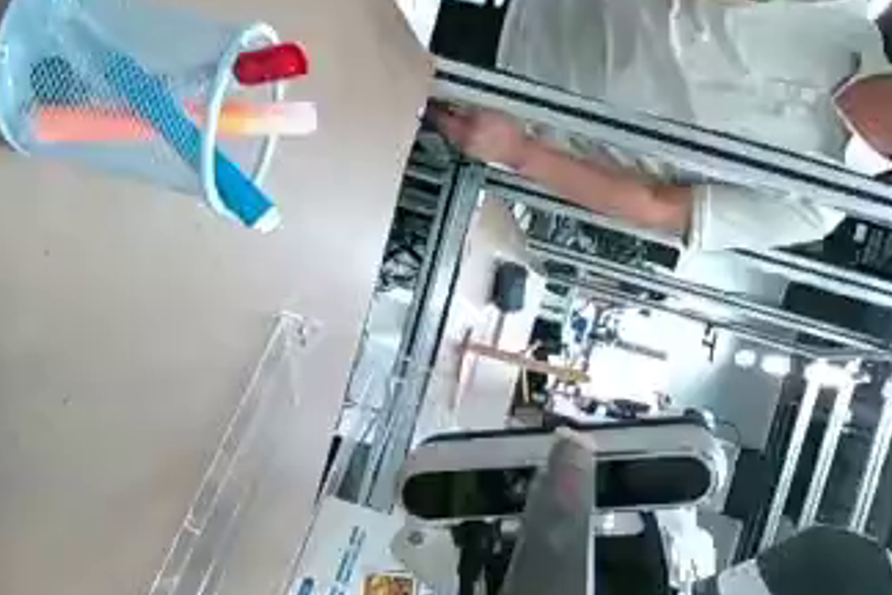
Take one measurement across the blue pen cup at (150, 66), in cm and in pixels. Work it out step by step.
Actual size ≈ 7.7 cm
Edges: (125, 173), (164, 7)
Size in the image = √((164 − 125)² + (173 − 7)²) = 171 px
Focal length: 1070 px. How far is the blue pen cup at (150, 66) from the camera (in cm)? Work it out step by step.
Depth = focal length × actual size / size in the image = 1070 × 7.7 / 171 = 48.2 cm
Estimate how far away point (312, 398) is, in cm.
115.3
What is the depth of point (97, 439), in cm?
65.7
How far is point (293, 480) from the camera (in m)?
1.165
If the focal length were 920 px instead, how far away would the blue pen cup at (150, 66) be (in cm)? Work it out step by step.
Depth = focal length × actual size / size in the image = 920 × 7.7 / 171 = 41.4 cm
